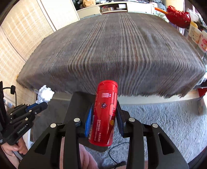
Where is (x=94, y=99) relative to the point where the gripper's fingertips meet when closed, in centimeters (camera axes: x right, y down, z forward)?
(-3.3, 1.3, 15.7)

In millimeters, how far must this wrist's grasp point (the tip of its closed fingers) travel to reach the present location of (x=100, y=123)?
41

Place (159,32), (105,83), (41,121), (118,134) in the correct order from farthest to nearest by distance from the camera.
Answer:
1. (41,121)
2. (118,134)
3. (159,32)
4. (105,83)

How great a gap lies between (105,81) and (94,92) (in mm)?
169

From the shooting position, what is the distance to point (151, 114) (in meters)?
0.401

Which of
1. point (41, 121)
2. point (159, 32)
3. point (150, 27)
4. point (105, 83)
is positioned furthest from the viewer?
point (41, 121)

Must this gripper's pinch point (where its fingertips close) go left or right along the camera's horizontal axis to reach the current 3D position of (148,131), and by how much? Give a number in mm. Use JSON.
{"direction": "right", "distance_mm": 45}

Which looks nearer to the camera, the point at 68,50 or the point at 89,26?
the point at 68,50

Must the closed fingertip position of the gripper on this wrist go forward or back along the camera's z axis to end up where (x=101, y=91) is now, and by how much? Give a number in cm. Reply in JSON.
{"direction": "back", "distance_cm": 1.8}

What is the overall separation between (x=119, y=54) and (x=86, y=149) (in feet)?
1.775

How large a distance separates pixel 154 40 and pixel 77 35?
26.5cm

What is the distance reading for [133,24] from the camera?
0.223 m

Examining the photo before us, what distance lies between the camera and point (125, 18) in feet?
0.896

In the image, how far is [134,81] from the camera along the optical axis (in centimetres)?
18.6

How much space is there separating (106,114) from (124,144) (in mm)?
417

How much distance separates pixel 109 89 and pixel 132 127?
0.192 ft

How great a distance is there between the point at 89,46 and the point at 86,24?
27.9cm

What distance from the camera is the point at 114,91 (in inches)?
4.35

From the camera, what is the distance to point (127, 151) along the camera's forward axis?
32.8 cm

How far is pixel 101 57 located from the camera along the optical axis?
0.154 m

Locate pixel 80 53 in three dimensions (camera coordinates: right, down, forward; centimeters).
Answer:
(-5.7, -7.9, 18.0)

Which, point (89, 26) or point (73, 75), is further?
point (89, 26)

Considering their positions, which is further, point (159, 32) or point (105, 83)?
point (159, 32)

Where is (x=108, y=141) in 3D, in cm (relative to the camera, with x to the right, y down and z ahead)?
(0.6, 6.7, 8.0)

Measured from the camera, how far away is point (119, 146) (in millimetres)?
355

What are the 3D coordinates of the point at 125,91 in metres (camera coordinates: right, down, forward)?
(0.069, 0.019, 0.246)

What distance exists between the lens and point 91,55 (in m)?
0.164
